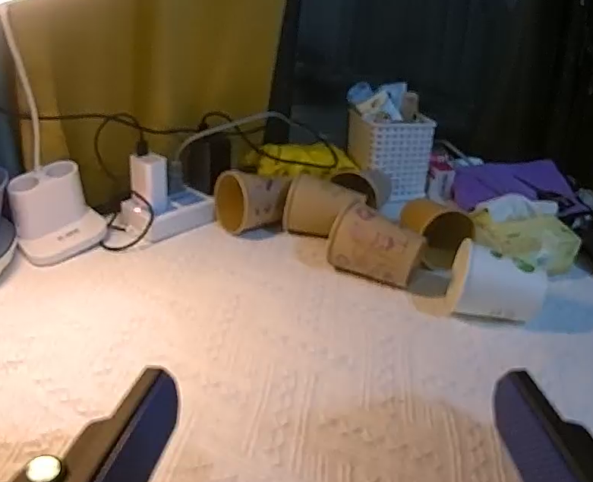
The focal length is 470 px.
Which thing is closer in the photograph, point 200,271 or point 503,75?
point 200,271

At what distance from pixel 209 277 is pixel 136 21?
31.1 cm

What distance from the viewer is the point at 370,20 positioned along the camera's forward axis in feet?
2.40

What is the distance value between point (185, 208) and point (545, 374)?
1.389 feet

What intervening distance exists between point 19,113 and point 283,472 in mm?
448

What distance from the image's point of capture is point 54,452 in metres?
0.25

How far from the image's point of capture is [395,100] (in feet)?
2.05

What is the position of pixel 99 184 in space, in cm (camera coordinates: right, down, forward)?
(-24.4, -7.0, 53.5)

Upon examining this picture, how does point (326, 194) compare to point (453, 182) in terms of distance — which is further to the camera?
point (453, 182)

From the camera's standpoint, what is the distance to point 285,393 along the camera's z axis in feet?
1.08

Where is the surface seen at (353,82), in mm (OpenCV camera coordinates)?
(95, -275, 768)

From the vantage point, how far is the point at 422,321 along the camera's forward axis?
1.352 ft

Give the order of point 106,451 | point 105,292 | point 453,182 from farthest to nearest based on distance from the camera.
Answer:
point 453,182 > point 105,292 > point 106,451

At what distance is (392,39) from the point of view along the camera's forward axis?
787mm

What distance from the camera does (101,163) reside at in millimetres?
518

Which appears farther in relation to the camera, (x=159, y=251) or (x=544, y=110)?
(x=544, y=110)

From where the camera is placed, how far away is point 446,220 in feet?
1.65

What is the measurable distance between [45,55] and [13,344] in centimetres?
29.8

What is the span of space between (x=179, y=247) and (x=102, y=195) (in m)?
0.13

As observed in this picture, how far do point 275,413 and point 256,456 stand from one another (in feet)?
0.13

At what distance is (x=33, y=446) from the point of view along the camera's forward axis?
9.96 inches

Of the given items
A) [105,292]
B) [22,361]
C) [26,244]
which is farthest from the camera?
[26,244]

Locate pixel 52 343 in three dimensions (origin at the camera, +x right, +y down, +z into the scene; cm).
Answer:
(-20.7, 8.3, 34.6)
